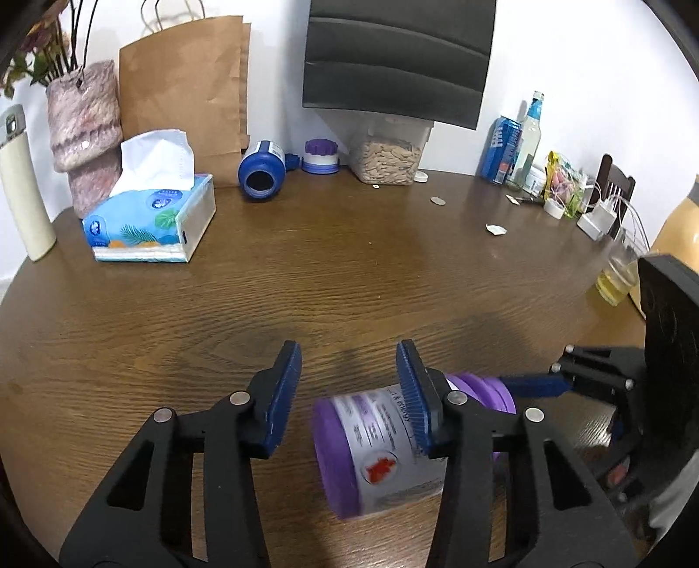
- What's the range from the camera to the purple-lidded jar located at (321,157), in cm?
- 39.9 cm
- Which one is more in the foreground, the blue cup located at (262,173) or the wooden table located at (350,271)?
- The wooden table
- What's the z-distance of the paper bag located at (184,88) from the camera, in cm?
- 24.2 cm
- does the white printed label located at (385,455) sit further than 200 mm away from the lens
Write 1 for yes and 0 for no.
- 0
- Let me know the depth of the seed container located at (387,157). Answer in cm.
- 37.7 cm
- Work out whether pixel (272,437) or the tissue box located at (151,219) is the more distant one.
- The tissue box located at (151,219)
